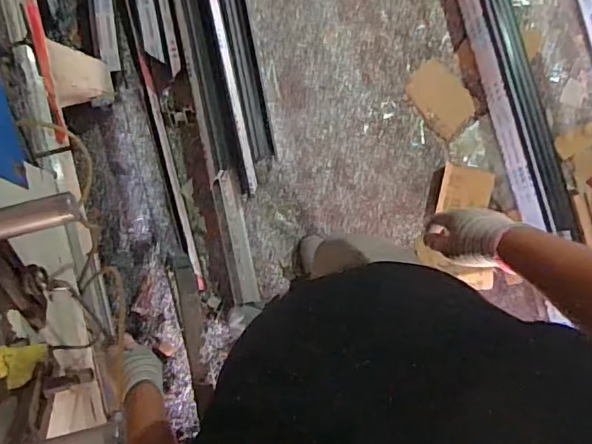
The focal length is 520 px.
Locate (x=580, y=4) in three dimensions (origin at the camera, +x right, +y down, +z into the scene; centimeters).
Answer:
(84.9, -65.9, 171.7)

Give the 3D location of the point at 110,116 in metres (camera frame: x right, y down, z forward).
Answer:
(-0.554, -0.310, 1.485)

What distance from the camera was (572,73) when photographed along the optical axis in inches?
67.07

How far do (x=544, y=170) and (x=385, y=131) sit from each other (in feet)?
1.479

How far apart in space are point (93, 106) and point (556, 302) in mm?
1257

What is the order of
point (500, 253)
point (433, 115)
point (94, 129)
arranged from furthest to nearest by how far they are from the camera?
point (433, 115) > point (94, 129) > point (500, 253)

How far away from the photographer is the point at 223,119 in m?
1.513

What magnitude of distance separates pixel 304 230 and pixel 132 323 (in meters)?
0.572

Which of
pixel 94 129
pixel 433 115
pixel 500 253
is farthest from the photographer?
pixel 433 115

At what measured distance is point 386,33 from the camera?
1665 millimetres

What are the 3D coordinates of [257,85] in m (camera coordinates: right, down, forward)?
(-0.124, -0.407, 1.564)

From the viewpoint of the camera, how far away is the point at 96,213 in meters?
1.458

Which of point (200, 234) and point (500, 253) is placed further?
point (200, 234)

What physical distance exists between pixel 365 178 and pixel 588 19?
32.71 inches

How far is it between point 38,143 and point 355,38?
1.037 m

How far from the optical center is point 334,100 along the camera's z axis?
162.0cm

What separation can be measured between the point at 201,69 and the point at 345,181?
541 mm

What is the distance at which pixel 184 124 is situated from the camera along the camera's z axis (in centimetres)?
154.7

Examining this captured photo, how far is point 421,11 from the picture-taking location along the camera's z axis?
5.529 ft

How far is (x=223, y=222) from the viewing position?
4.890 feet

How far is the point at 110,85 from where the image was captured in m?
1.435

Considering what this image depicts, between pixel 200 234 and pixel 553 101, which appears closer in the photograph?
pixel 200 234
